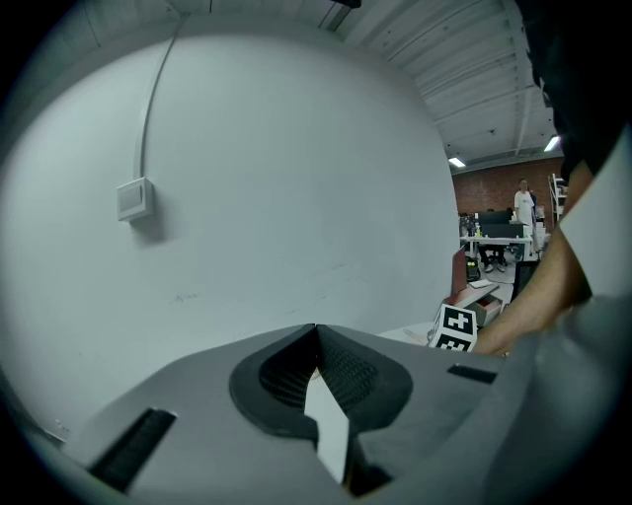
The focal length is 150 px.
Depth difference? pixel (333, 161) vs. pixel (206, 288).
About 0.144 meters.
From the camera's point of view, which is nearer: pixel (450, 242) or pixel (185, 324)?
Pixel (185, 324).
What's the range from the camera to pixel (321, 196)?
About 0.464 meters.
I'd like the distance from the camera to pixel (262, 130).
About 0.365 meters.
